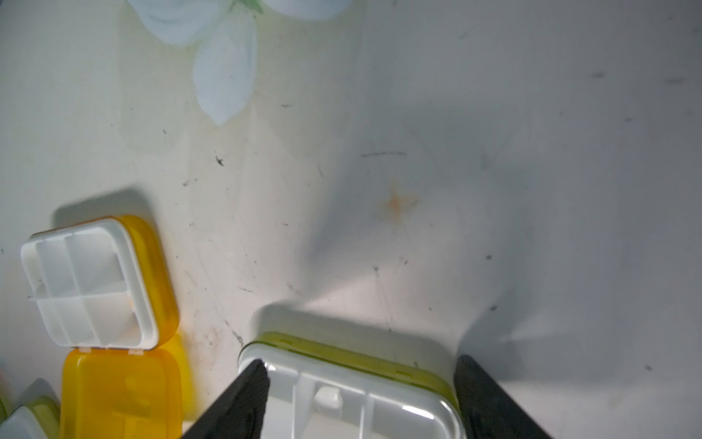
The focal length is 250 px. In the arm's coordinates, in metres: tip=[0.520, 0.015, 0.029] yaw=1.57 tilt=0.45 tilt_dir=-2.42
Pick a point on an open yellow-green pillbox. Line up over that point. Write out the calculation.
Open yellow-green pillbox: at (342, 402)
Spot straight below the gripper: (364, 347)
Gap right in the image ≈ -0.008 m
Gap up in the image ≈ -0.021 m
Image right, in the arm's axes = (cos(yaw), sin(yaw)) = (cos(1.57), sin(1.57)) = (0.001, 1.000)
Image up, in the arm's axes = (-sin(yaw), cos(yaw)) = (-1.000, 0.001)
Move = gap right × image right + gap up × image up = -0.008 × (0.001, 1.000) + (-0.021) × (-1.000, 0.001) = (0.021, -0.008) m
Goal = tip + move = (0.520, 0.015) + (0.021, -0.008) = (0.541, 0.007) m
Distance to move = √(0.021² + (-0.008)²) = 0.022 m
Lined up already (within 0.02 m)? 0.022 ≥ 0.02, so no
